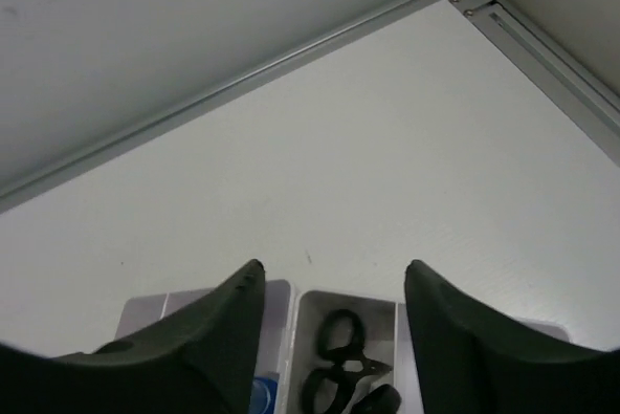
Quick one: fingertip distance to the scissors at pixel column 337, row 366?
1: 5 inches
2: 3 inches
2
camera to the blue-capped bottle at pixel column 264, row 397 distance pls
1: 5 inches
2: 13 inches
3: 8 inches
3
